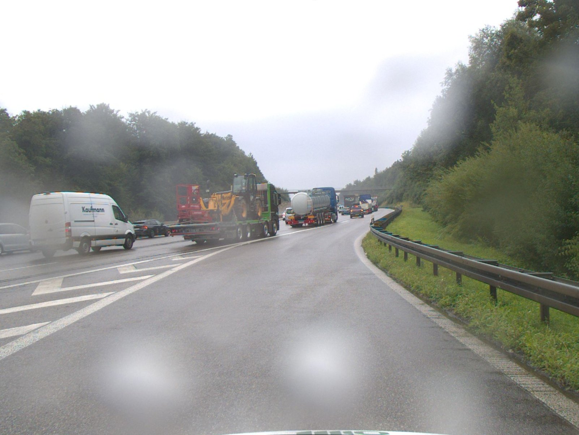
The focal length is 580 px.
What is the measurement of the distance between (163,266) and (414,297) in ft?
30.2

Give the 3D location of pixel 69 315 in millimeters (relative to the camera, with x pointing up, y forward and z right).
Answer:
(-1422, 9015, -3336)

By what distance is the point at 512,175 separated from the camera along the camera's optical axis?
18.8m

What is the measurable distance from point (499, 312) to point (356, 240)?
22556 mm

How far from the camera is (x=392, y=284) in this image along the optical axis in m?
12.6

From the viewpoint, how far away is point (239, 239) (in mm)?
30761

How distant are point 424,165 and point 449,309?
56312mm

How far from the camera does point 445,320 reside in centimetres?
834

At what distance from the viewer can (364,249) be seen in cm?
2404

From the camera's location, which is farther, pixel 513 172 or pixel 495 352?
pixel 513 172

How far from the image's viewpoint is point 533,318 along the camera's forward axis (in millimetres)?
7643

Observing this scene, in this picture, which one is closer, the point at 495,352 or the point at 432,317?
the point at 495,352

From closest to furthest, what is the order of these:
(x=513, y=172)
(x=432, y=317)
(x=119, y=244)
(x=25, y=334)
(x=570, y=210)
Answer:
(x=25, y=334) < (x=432, y=317) < (x=570, y=210) < (x=513, y=172) < (x=119, y=244)

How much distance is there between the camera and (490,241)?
27.3 meters

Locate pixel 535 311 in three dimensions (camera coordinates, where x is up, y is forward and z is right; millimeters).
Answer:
(-1292, 8315, 3553)

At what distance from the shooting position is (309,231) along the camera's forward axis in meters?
51.7

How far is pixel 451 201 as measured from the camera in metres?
31.9

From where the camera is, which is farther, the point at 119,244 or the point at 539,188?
the point at 119,244

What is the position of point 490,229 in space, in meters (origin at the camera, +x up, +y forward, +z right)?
(-0.56, 27.84, 9.68)

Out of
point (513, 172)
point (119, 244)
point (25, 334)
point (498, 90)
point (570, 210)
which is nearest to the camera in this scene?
point (25, 334)

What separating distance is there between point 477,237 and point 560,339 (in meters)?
23.2

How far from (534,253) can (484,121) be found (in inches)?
1185

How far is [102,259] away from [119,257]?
3.41 feet
